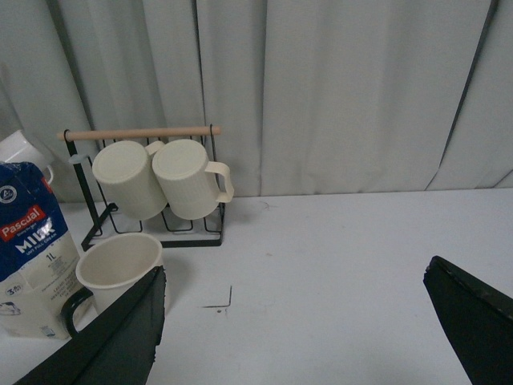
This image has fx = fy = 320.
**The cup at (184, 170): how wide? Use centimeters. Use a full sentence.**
Edge to edge, the cup at (184, 170) spans 8.8 centimeters.

